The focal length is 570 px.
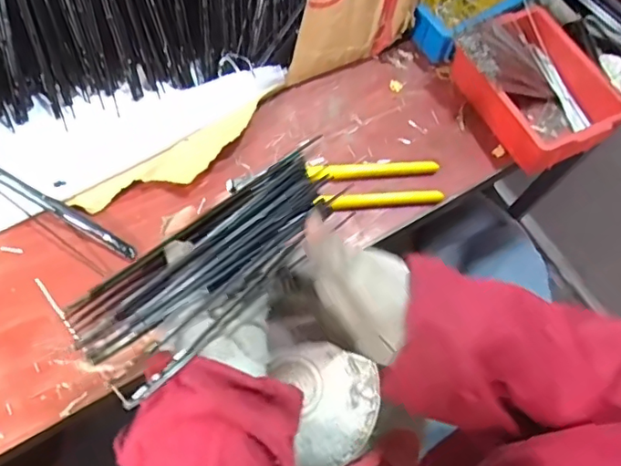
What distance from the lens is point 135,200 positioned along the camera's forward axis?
52.2cm

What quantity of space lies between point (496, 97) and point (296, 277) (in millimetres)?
262

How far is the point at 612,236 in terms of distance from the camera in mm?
942

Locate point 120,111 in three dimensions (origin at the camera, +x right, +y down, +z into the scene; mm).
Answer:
(-189, -121, 557)

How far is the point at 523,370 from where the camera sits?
1.155ft

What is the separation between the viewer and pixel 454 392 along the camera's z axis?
0.351m

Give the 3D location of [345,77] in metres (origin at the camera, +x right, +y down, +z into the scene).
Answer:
(0.035, -0.159, 0.583)

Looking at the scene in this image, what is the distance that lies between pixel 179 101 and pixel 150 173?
0.272 ft

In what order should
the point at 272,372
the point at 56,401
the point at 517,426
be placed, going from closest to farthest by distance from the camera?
the point at 517,426
the point at 56,401
the point at 272,372

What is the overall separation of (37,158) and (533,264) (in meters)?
0.531

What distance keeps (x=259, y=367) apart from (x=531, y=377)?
0.169 metres

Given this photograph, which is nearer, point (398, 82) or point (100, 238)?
point (100, 238)

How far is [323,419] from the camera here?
0.805 m

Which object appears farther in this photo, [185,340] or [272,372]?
[272,372]

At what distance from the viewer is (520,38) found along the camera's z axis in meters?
0.562

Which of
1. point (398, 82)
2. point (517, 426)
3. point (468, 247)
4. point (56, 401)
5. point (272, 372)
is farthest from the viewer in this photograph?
point (272, 372)

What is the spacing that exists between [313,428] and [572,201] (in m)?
0.568

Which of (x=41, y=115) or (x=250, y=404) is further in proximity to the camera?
(x=41, y=115)

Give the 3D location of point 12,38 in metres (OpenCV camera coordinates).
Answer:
(-0.273, -0.178, 0.508)

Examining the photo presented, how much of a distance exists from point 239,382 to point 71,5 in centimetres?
39.0

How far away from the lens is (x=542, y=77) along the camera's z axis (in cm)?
56.5

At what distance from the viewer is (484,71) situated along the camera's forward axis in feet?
1.689

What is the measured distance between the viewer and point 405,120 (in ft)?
1.872
